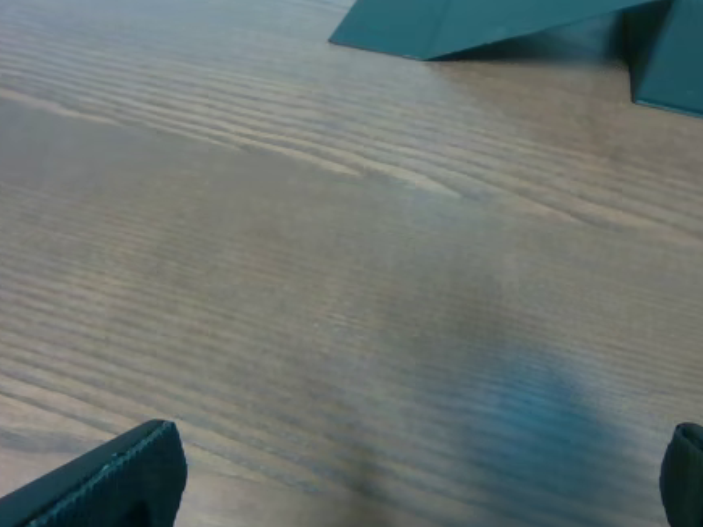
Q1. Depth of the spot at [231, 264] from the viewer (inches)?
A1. 10.9

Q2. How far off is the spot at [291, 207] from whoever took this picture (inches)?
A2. 11.9

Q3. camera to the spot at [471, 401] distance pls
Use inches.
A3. 8.8

